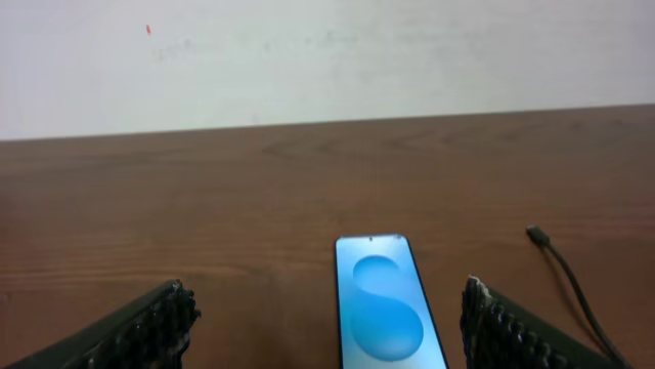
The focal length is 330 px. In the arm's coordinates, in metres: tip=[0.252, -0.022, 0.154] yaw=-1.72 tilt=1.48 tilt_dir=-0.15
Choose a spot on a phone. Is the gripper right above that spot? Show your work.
Phone: at (387, 328)
Where the gripper would land: below the picture
Error right in the picture ~ 0.041 m
Error up in the picture ~ 0.095 m
Picture right, in the arm's axes = (cos(yaw), sin(yaw)) = (cos(-1.72), sin(-1.72)) = (-0.149, -0.989)
Picture up, in the arm's axes = (-sin(yaw), cos(yaw)) = (0.989, -0.149)
Move = error right * picture right + error up * picture up = 0.041 * (-0.149, -0.989) + 0.095 * (0.989, -0.149) = (0.088, -0.055) m
Target = tip + move = (0.252, -0.022) + (0.088, -0.055) = (0.340, -0.077) m
Length of the move = sqrt(0.088**2 + (-0.055)**2) = 0.104 m
Lined up (within 0.02 m)? 0.104 >= 0.02, so no
